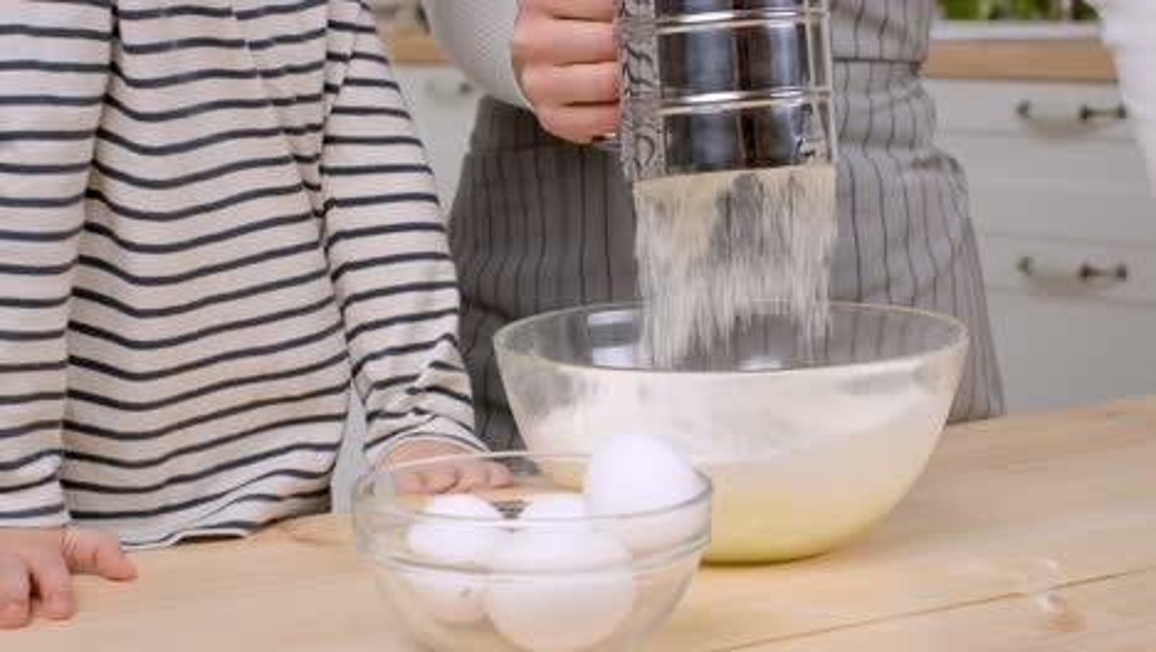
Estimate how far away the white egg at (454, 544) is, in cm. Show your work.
Edge pixels: (458, 493), (457, 624)
Physical size ≈ 5.2 cm
Apparent size = √((458 − 457)² + (624 − 493)²) = 131 px
Focal length ≈ 2570 px
Distance = focal length × physical size / apparent size = 2570 × 5.2 / 131 = 102.0 cm
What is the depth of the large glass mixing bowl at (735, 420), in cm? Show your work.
Edge pixels: (493, 349), (967, 349)
Physical size ≈ 21.9 cm
Apparent size = 967 − 493 = 474 px
Distance = focal length × physical size / apparent size = 2570 × 21.9 / 474 = 118.7 cm
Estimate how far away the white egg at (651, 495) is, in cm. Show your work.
Edge pixels: (582, 496), (707, 497)
Physical size ≈ 5.2 cm
Apparent size = √((707 − 582)² + (497 − 496)²) = 125 px
Distance = focal length × physical size / apparent size = 2570 × 5.2 / 125 = 106.9 cm
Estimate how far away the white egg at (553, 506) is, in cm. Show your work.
Edge pixels: (521, 510), (588, 509)
Physical size ≈ 2.8 cm
Apparent size = √((588 − 521)² + (510 − 509)²) = 67 px
Distance = focal length × physical size / apparent size = 2570 × 2.8 / 67 = 107.4 cm
